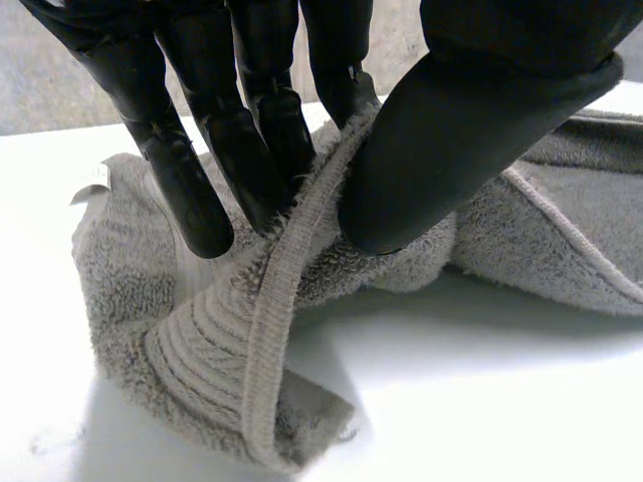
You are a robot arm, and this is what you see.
Q: Given point (15,97) and point (75,164), return the one closer to the camera.
A: point (75,164)
Q: Identify the one closer to the camera: point (403,49) or point (114,147).
A: point (114,147)
Q: Which one is less deep in the scene, point (114,123) or point (20,183)?
A: point (20,183)
Q: distance camera point (43,68)
[cm] Round it.
A: 54
Q: Length of the straight line joining point (403,49) and point (75,164) (cm)? Round it.
A: 55
